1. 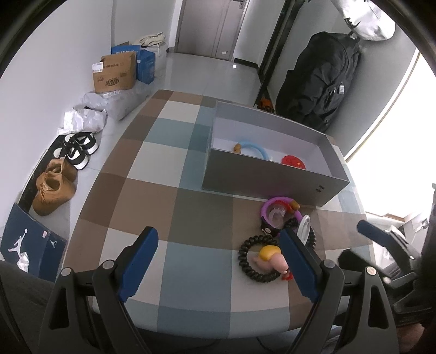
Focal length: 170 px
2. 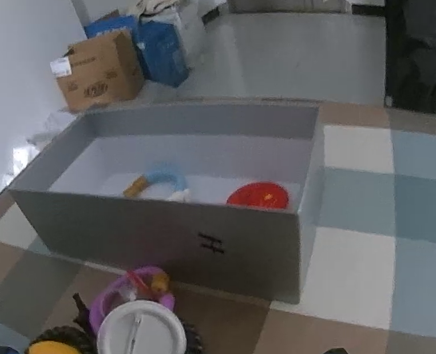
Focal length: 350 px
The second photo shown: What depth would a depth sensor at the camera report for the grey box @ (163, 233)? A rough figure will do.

Approximately 0.17 m.

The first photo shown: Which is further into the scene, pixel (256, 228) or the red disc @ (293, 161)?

The red disc @ (293, 161).

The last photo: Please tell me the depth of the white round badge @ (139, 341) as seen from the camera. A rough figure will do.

Approximately 0.14 m.

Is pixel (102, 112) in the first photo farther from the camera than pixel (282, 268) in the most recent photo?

Yes.

